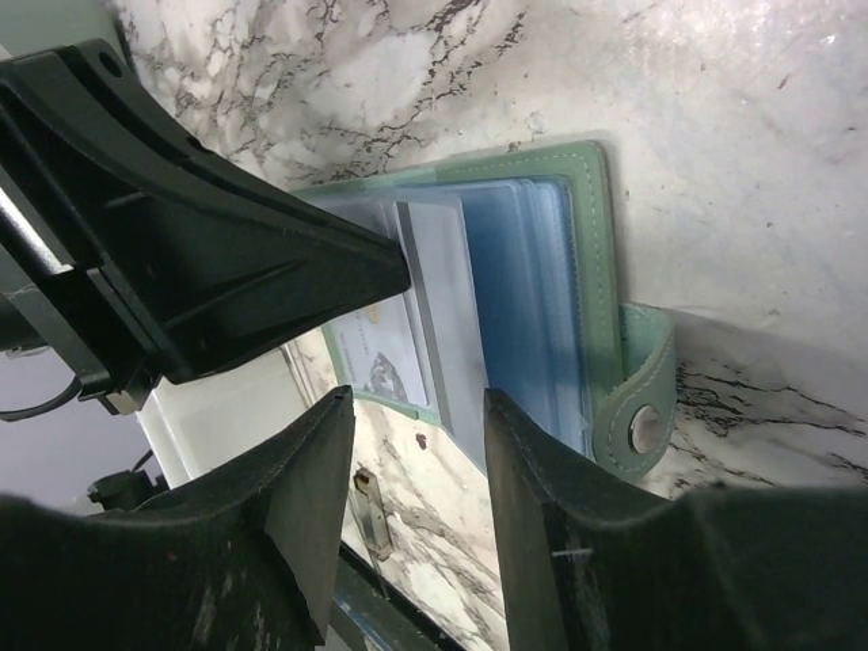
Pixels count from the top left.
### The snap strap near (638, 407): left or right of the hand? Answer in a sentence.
Relative to the end effector, the snap strap near (638, 407) falls on the right.

